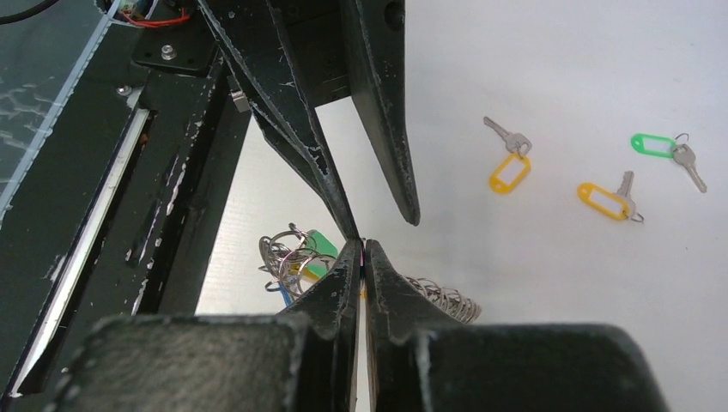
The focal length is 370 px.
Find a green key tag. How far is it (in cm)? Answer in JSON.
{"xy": [651, 145], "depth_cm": 37.2}
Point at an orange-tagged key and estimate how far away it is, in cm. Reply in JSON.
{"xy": [514, 167], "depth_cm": 34.5}
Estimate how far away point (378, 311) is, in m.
0.081
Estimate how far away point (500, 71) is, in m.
0.392
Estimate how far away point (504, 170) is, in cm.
34.3
